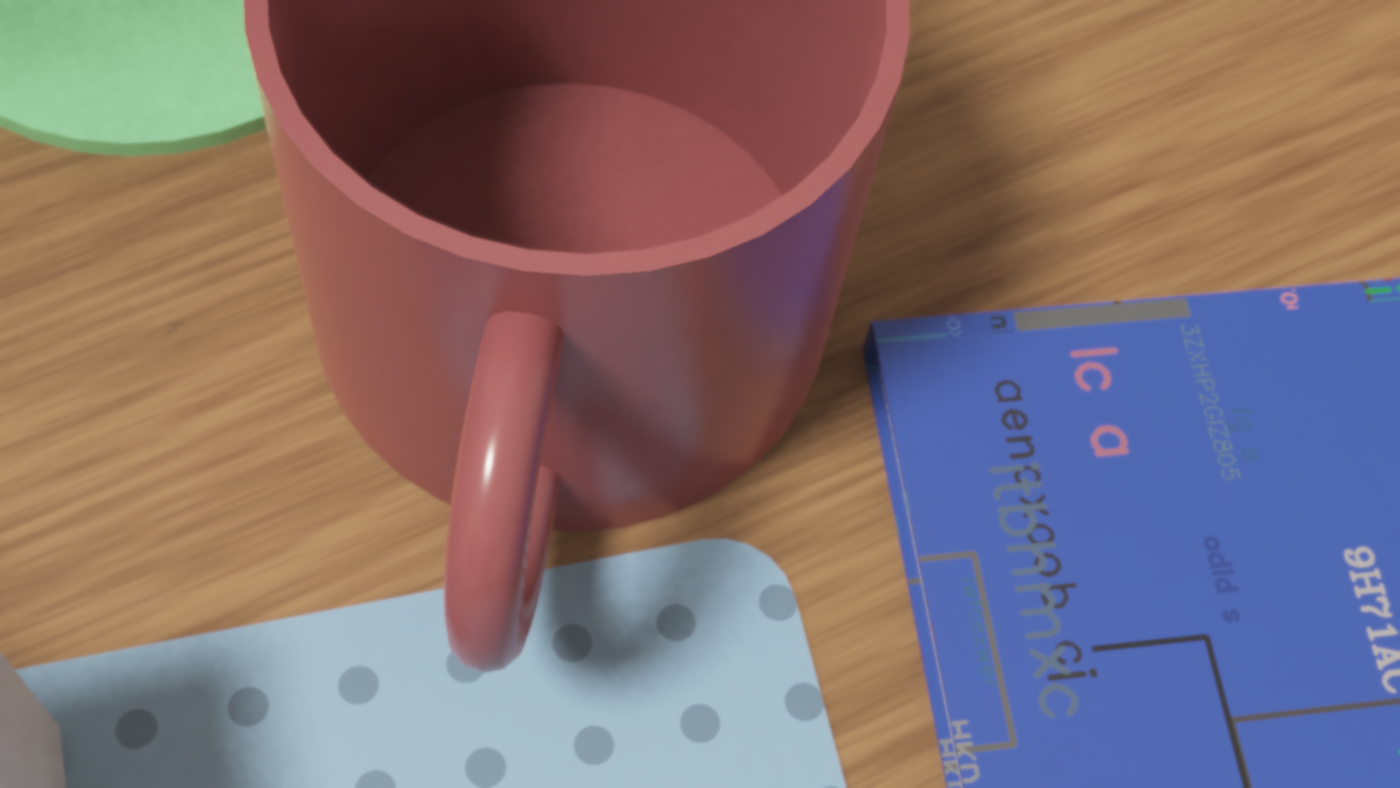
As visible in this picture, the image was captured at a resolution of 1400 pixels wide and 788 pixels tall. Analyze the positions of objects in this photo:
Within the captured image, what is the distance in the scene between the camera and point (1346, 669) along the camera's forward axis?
0.933 ft

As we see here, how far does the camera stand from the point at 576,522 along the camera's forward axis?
29.2 cm

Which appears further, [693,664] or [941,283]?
[941,283]

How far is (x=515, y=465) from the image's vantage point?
225 mm

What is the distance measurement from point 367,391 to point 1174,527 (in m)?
0.126

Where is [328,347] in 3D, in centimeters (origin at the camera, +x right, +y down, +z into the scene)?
(-5.6, -0.7, 28.2)

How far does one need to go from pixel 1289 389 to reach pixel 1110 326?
0.030 metres

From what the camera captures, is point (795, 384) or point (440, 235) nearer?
point (440, 235)

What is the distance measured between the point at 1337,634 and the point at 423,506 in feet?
0.467

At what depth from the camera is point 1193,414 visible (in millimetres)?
302

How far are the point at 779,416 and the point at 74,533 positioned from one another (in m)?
0.110

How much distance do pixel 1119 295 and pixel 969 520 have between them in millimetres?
58

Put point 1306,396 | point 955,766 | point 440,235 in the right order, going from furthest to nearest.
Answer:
point 1306,396
point 955,766
point 440,235

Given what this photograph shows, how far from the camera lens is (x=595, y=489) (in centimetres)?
28.2

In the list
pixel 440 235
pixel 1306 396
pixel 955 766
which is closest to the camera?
pixel 440 235

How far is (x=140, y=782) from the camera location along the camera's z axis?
273 mm

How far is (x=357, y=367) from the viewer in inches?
10.77

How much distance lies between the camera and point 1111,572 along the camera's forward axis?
28.9 cm

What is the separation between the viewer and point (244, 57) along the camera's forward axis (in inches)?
12.87

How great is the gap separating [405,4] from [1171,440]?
0.139 metres

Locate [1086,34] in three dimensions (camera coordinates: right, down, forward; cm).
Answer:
(7.2, -6.7, 34.8)

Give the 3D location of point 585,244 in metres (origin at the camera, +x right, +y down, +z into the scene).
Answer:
(-0.019, -0.025, 0.315)
